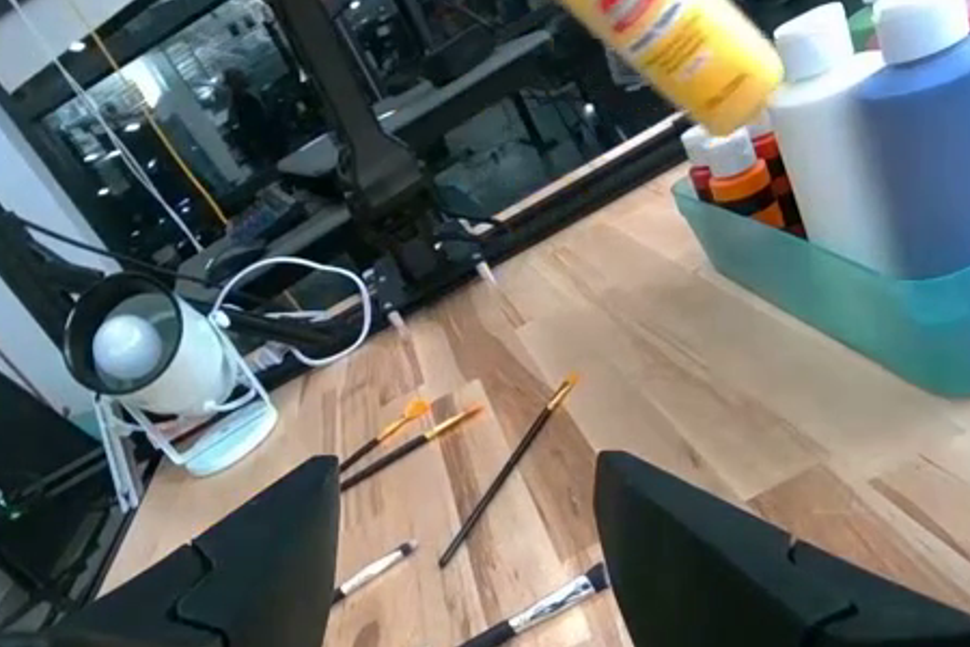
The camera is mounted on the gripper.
Distance, please: fingertips to the white cap near (919,11). Measure in inches.
Approx. 10.4 in.

